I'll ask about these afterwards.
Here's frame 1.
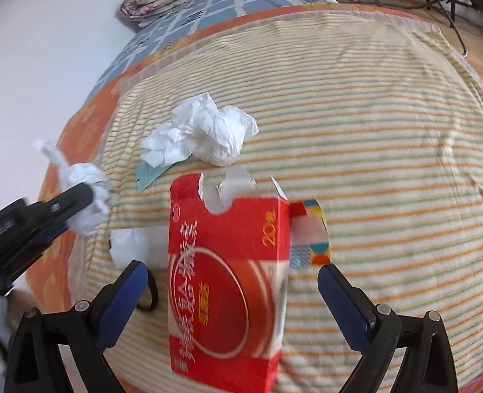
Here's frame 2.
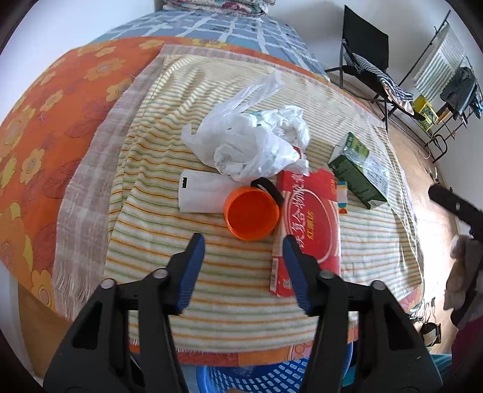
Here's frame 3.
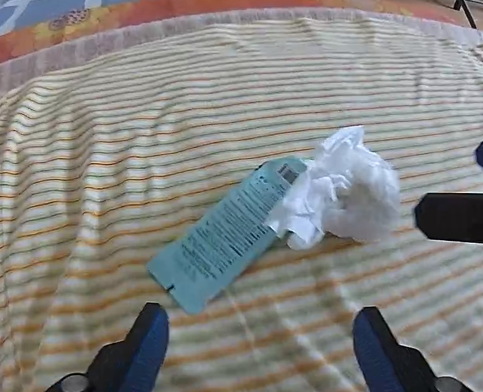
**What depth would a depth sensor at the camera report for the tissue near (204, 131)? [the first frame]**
16.1cm

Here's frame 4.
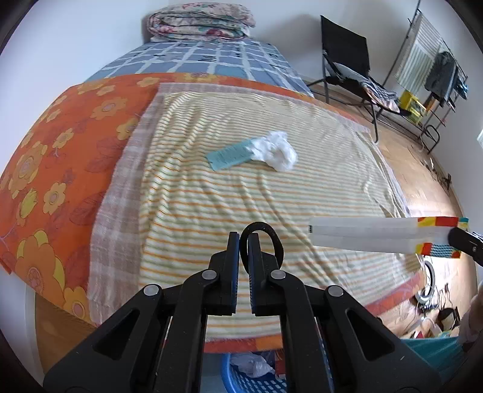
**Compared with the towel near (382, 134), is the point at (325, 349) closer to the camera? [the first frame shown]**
yes

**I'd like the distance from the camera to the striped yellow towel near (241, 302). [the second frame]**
14.9cm

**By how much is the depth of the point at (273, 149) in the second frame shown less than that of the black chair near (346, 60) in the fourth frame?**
94.2cm

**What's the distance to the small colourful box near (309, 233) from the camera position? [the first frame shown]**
12.5cm

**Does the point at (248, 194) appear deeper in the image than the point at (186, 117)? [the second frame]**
no

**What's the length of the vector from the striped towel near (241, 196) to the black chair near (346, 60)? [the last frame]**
163.3cm

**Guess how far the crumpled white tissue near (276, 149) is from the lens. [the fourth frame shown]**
27.4cm

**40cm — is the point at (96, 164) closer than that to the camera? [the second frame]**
yes

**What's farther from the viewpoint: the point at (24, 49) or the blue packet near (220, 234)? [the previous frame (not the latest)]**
the point at (24, 49)

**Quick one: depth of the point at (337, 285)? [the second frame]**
6.5cm

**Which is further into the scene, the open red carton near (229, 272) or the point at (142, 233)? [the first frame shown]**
the point at (142, 233)

